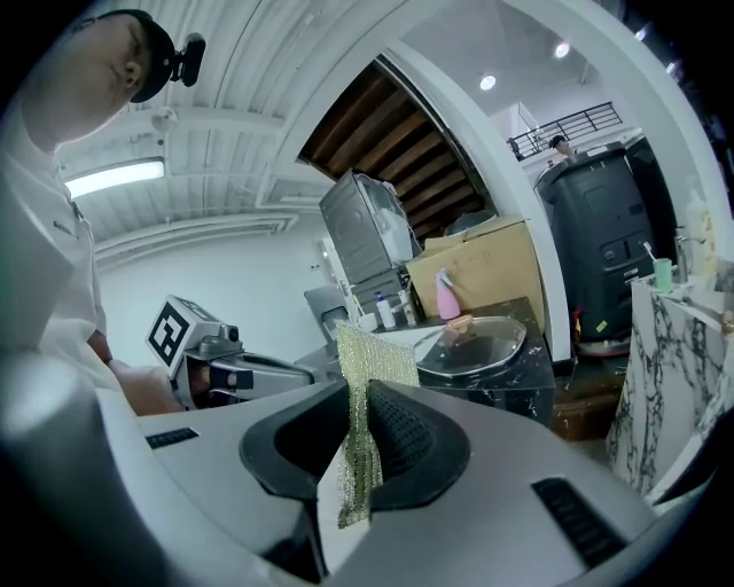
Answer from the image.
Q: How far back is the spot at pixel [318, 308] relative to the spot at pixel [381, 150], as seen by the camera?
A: Estimated 0.99 m.
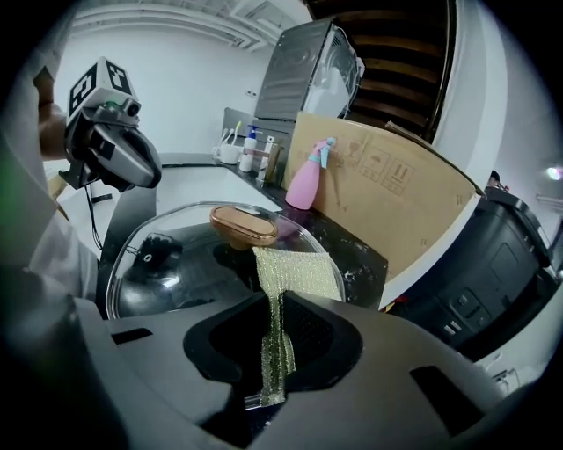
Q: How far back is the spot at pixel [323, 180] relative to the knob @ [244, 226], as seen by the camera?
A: Estimated 0.25 m.
